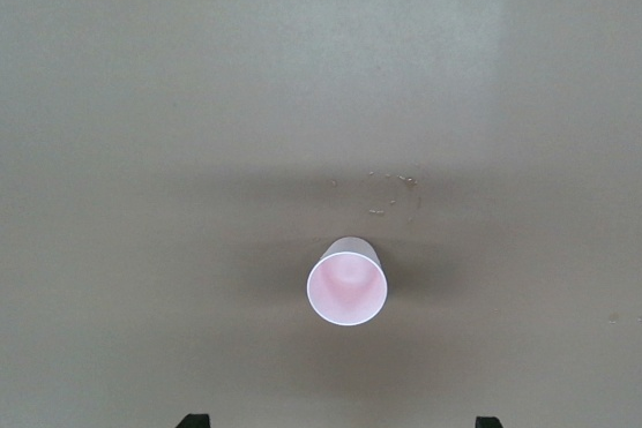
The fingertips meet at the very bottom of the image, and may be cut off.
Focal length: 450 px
- how far forward along the gripper's axis is the pink cup at (348, 284) relative to the finger tips
(in cm)
- 34.2cm from the fingertips.
- In the end effector frame, what up/down move lines me up with the pink cup at (348, 284), in cm?
- Jog 0.2cm up.
